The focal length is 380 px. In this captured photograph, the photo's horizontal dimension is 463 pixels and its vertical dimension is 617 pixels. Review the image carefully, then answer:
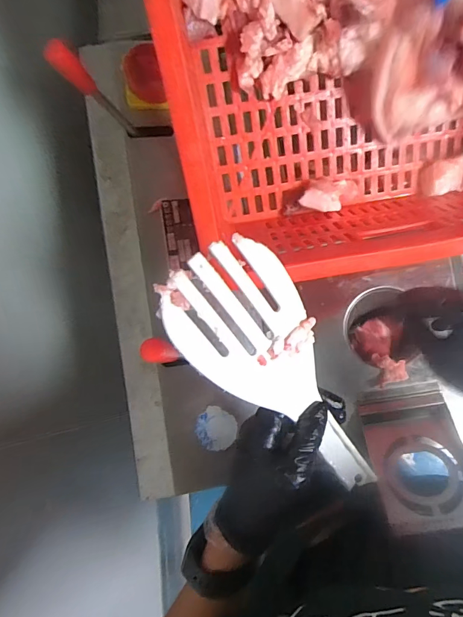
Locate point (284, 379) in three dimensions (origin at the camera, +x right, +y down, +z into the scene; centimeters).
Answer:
(4.0, 5.3, 27.5)

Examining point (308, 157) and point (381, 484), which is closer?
point (381, 484)

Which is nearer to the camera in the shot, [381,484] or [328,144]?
[381,484]

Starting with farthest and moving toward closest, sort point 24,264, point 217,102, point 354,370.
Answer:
point 24,264, point 354,370, point 217,102

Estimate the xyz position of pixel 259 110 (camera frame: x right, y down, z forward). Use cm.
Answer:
(3.5, -22.0, 45.9)

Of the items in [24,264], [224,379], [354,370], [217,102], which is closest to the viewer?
[224,379]

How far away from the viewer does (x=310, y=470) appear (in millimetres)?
273

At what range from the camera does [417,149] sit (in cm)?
48.6

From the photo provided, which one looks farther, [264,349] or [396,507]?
[396,507]

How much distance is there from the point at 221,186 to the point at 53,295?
0.41 metres

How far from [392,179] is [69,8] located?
0.66 m

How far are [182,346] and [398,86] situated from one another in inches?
14.26

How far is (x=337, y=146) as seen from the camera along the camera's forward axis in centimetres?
48.2

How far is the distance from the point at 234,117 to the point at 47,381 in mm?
527

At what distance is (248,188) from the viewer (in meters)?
0.50

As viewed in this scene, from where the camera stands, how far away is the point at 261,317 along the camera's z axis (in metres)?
0.26

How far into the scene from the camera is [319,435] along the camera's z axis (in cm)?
27.9

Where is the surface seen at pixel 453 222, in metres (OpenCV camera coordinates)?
(0.238, -0.091, 0.399)

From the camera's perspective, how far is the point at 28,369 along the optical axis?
66.0cm

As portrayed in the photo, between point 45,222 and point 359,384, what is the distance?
59.7 centimetres

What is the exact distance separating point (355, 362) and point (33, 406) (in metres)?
0.52

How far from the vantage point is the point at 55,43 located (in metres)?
0.42

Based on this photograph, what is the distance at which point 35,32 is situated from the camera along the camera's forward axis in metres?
0.74
